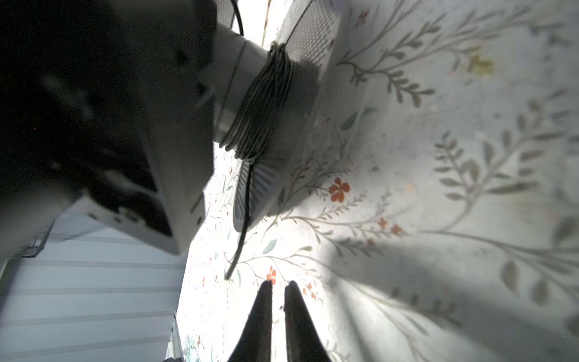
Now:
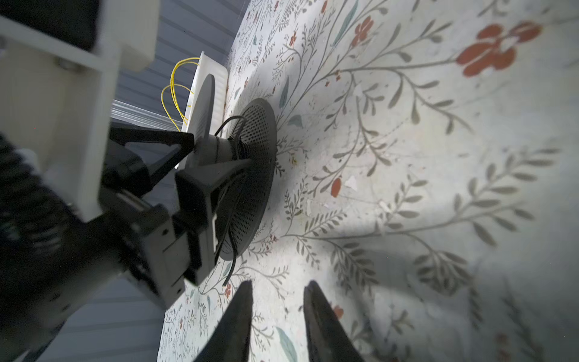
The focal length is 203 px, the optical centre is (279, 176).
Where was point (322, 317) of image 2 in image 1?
on the gripper
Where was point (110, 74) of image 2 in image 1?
moved
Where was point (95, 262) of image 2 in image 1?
moved
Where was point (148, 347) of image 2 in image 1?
[171, 290]
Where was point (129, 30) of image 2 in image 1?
out of view
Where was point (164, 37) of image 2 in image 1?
out of view
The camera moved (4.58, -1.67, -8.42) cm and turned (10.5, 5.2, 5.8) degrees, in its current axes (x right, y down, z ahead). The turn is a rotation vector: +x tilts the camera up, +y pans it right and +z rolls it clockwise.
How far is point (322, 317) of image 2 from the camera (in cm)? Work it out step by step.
Match in image 1: it moves with the camera, so can't triangulate
Depth ≈ 6.9 cm
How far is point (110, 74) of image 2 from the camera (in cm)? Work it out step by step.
Match in image 1: it moved, so can't triangulate
Depth ≈ 7.3 cm
